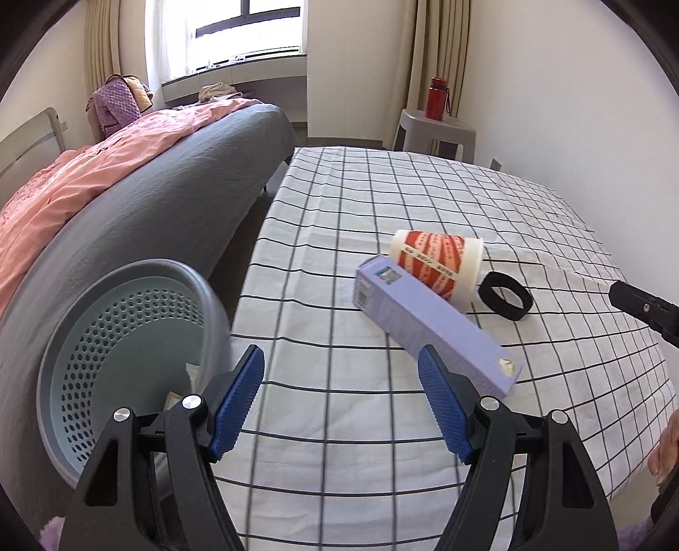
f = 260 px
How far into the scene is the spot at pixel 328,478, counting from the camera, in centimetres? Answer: 13.8 centimetres
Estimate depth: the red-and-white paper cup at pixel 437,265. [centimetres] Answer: 20.2 centimetres
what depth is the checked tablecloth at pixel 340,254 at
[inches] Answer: 10.9 inches
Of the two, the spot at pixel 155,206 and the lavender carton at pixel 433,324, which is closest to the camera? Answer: the lavender carton at pixel 433,324
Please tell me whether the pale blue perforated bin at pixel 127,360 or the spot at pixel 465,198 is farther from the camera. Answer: the spot at pixel 465,198
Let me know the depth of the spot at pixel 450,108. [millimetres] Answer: 1335 millimetres
